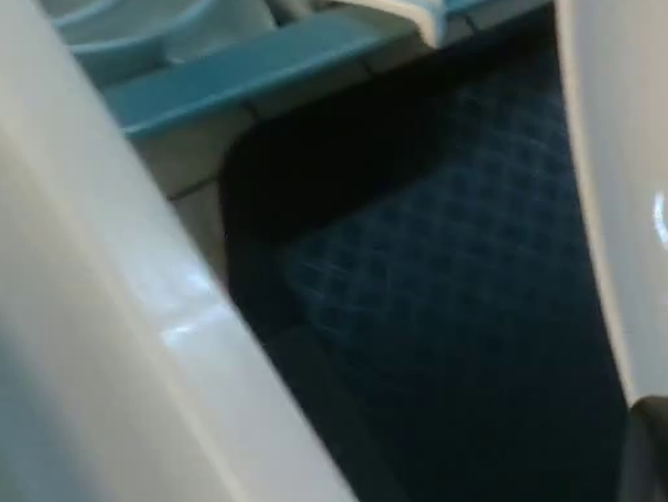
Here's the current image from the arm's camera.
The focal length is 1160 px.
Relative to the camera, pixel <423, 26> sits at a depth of 12.1 inches.
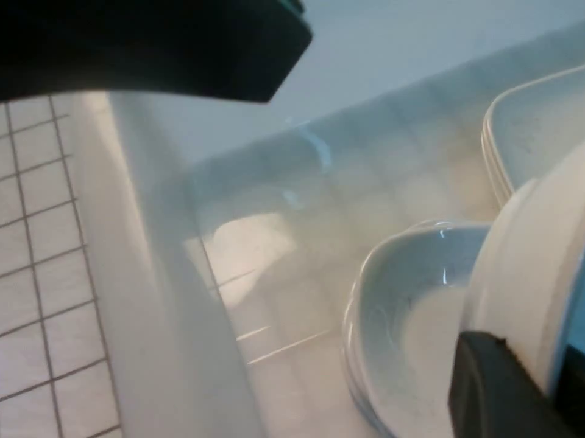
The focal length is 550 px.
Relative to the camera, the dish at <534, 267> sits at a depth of 4.3 inches.
